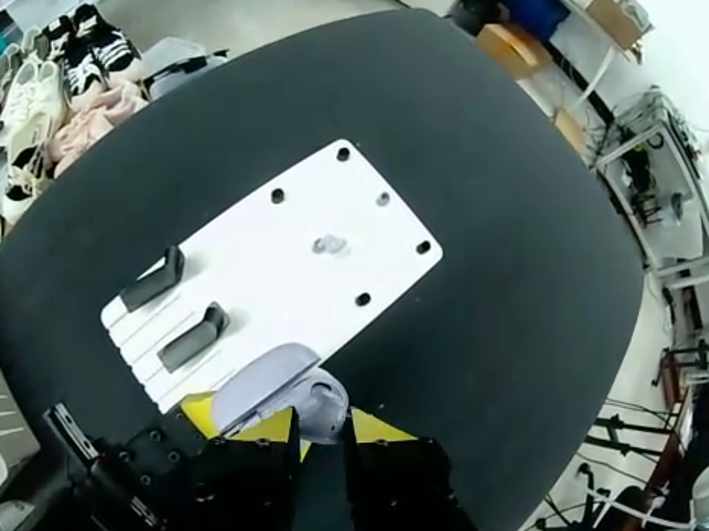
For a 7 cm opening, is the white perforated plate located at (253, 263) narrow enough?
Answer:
No
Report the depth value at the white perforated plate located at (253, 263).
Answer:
Approx. 27 cm
